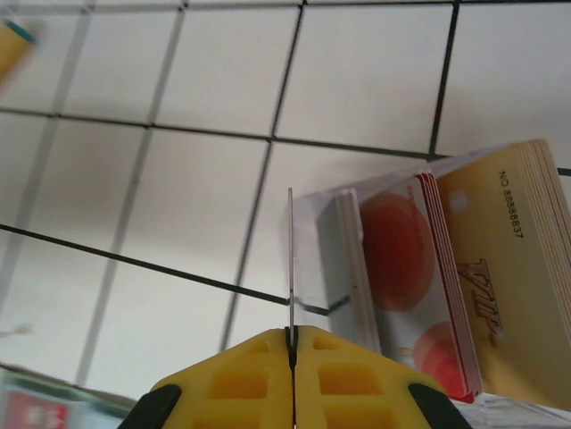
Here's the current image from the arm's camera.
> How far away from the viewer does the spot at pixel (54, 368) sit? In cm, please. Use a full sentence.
Along the camera's viewing axis, the spot at pixel (54, 368) is 25.2 centimeters out.
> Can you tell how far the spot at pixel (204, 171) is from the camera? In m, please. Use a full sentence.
Relative to the camera, the spot at pixel (204, 171) sits at a depth of 0.244 meters.
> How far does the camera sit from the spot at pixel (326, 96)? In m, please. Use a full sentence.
The distance between the lens and the spot at pixel (326, 96) is 0.228 meters.
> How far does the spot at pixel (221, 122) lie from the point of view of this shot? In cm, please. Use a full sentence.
The spot at pixel (221, 122) lies at roughly 24.7 centimeters from the camera.
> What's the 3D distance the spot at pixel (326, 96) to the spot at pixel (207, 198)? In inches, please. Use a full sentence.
Between the spot at pixel (326, 96) and the spot at pixel (207, 198), the distance is 4.1 inches.
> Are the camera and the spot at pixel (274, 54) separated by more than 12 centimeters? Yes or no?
yes
